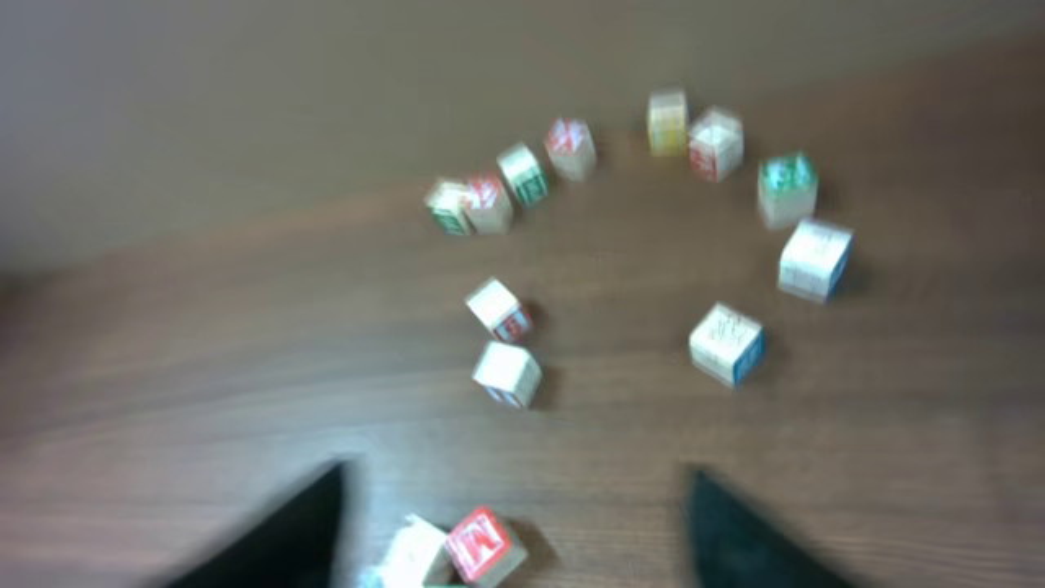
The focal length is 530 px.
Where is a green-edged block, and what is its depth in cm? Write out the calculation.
Pixel: (786, 172)
Edges: (762, 181), (812, 168)
Size in the image = sqrt((812 - 762)**2 + (181 - 168)**2) = 52 px
Real size ~ 3.3 cm
Distance from the camera = focal length * real size / size in the image = 530 * 3.3 / 52 = 33.6 cm
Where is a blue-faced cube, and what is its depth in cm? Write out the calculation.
Pixel: (727, 337)
Edges: (699, 325), (756, 363)
Size in the image = sqrt((756 - 699)**2 + (363 - 325)**2) = 69 px
Real size ~ 4.0 cm
Distance from the camera = focal length * real size / size in the image = 530 * 4.0 / 69 = 30.7 cm
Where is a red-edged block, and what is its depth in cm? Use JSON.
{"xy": [487, 552], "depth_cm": 28.8}
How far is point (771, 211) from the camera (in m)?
0.370
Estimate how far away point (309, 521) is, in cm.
7.0
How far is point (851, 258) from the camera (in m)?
0.341
